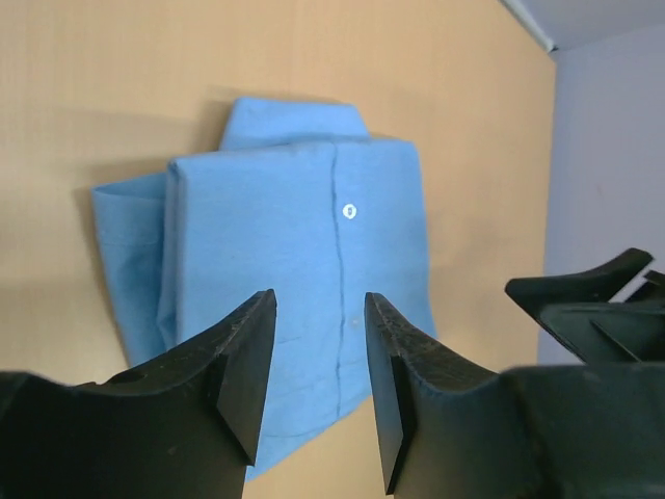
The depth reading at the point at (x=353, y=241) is 30.8 cm.
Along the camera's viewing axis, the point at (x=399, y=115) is 40.0 cm out.
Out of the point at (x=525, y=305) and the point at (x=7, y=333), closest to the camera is the point at (x=7, y=333).
